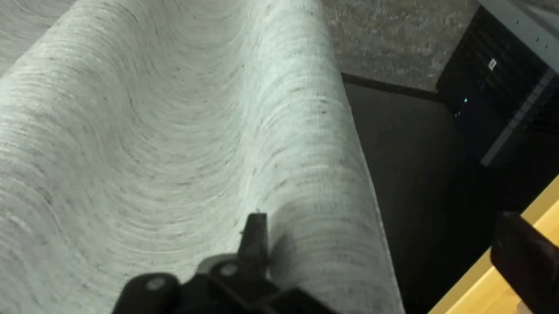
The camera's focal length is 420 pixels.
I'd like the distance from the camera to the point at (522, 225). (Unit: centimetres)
Approx. 13.9 centimetres
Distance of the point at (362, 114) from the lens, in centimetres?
Approx. 133.2 centimetres
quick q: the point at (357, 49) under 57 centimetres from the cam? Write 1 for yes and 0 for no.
0
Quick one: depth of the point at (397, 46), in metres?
Approx. 1.324 metres
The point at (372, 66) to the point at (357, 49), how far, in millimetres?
Approx. 78 millimetres
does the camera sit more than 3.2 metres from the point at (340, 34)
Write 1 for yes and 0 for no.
0
